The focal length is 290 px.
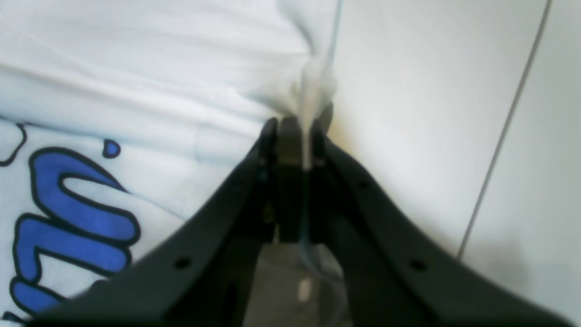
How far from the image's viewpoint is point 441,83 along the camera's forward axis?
123 mm

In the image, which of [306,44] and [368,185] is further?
[306,44]

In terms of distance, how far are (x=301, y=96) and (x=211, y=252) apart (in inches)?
3.09

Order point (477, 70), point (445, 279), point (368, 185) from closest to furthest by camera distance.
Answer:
point (445, 279) < point (368, 185) < point (477, 70)

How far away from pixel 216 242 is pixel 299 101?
7.4cm

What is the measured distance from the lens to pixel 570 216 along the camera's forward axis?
0.370 ft

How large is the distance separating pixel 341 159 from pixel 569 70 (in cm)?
10.6

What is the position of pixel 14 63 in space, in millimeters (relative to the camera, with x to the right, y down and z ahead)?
(-135, -49, 144)

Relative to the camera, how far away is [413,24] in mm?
125

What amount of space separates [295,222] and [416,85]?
82mm

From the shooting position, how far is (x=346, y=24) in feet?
0.423

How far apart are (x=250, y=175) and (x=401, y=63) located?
8.7 cm

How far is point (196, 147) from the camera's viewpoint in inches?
5.24

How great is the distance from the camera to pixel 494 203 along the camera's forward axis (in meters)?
0.118

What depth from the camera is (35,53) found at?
144mm

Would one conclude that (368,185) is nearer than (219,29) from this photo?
Yes

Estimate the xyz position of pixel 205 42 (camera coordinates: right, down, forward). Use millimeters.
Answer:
(-39, -55, 132)

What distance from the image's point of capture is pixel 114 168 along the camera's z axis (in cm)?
14.1

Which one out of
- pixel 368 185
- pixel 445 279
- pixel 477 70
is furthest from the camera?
pixel 477 70

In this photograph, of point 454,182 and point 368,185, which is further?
point 454,182

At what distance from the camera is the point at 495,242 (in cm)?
11.8

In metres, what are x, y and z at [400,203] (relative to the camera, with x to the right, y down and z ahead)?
(0.049, 0.018, 0.126)

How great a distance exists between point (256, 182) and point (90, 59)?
11.4cm
